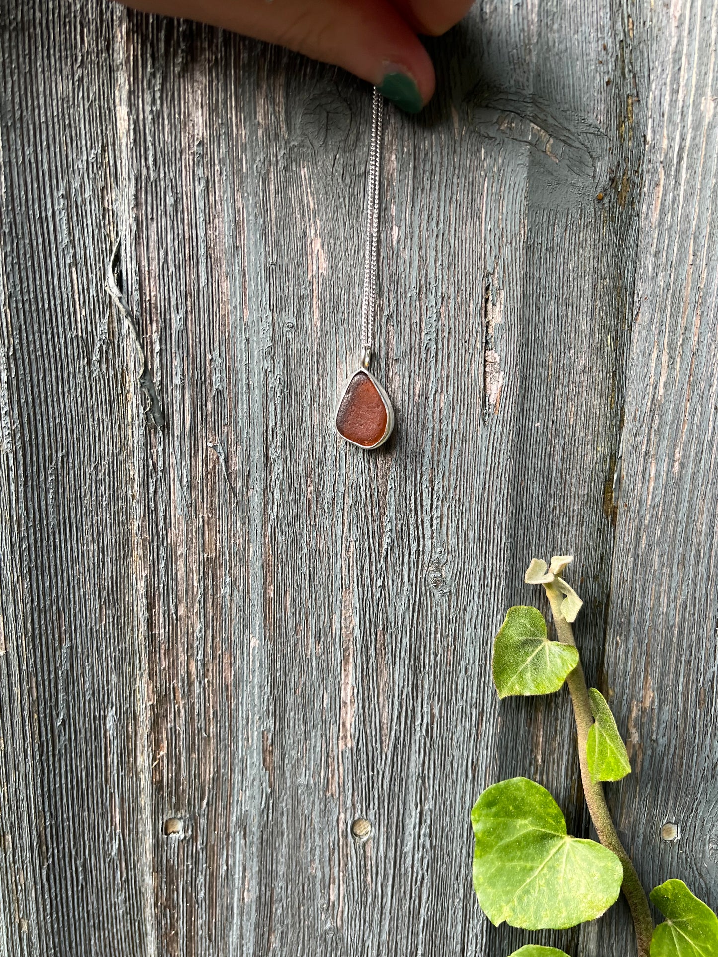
does the camera sit more than 9cm from the green ivy leaf @ (536, 861)
=> yes
does the camera sit more than 12cm from the silver bezel setting
=> yes
does the camera sit more than 8.2cm from point (705, 701)
=> yes
does the camera sit more than 26cm from the pendant @ (364, 410)
=> no
